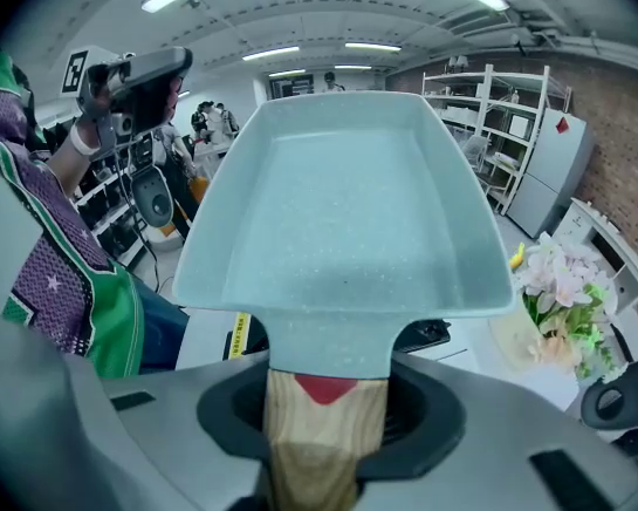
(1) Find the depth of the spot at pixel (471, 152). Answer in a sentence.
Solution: The range from the camera to the spot at pixel (471, 152) is 186 cm.
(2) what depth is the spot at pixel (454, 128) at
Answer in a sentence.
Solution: The depth of the spot at pixel (454, 128) is 228 cm.
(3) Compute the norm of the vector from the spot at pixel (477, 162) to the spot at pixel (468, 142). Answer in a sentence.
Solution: The estimated distance from the spot at pixel (468, 142) to the spot at pixel (477, 162) is 43 cm.
